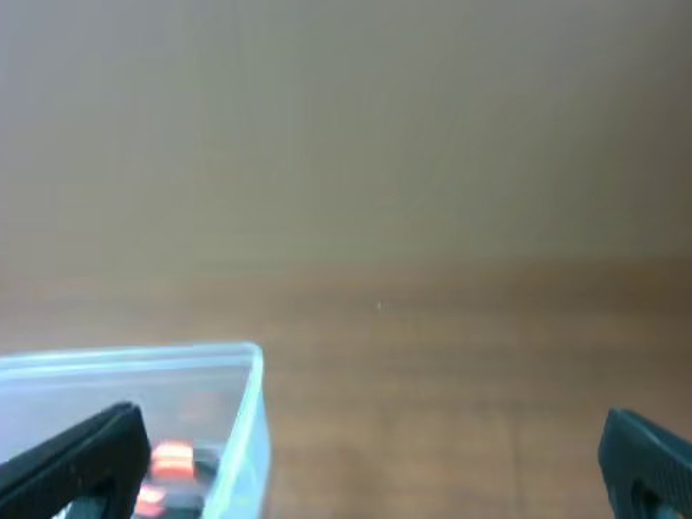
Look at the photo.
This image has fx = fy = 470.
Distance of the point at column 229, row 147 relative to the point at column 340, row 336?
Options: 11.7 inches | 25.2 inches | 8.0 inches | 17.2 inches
11.7 inches
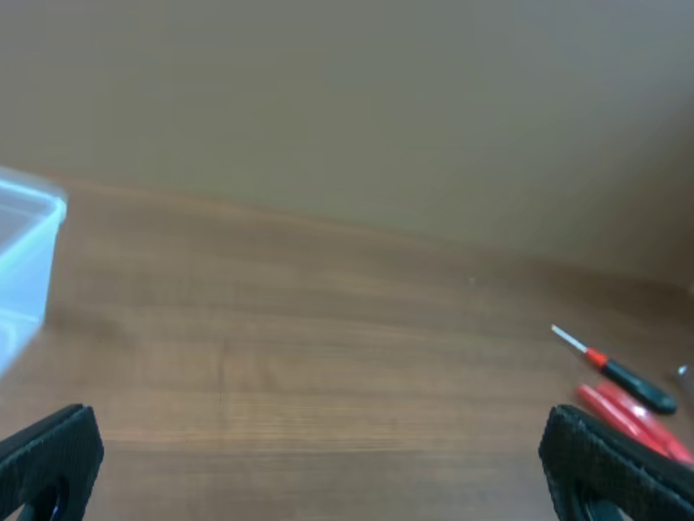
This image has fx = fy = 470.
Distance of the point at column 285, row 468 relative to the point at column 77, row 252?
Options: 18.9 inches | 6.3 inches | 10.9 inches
10.9 inches
